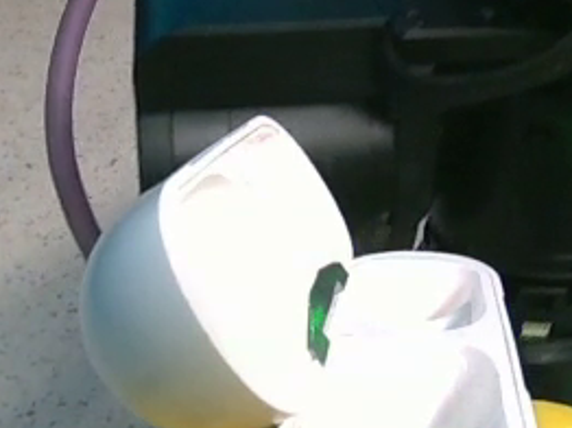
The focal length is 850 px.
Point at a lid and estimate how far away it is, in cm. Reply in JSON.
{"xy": [195, 287], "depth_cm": 6.0}
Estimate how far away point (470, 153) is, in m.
0.197
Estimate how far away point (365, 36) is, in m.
0.168
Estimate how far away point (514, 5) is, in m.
0.179
